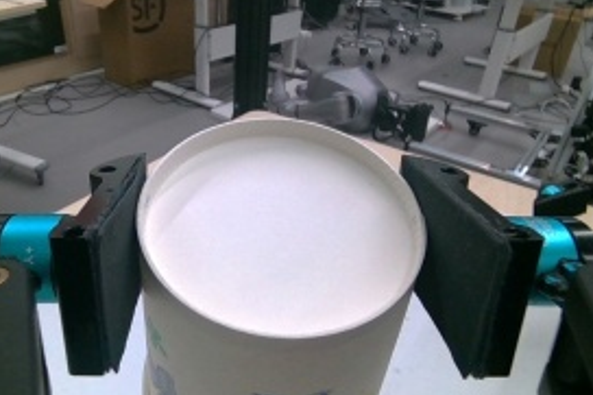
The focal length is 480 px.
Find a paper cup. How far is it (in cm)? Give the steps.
Location: (280, 223)
Edges: (144, 283), (413, 283)
Span in pixels = 413 − 144 = 269 px
True span ≈ 4.7 cm
Depth = focal length × true span / span in pixels = 480 × 4.7 / 269 = 8.4 cm
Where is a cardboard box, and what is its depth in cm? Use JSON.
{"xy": [144, 5], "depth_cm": 247.1}
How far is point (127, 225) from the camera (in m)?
0.09
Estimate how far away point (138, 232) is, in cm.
8.6
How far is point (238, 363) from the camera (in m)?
0.08
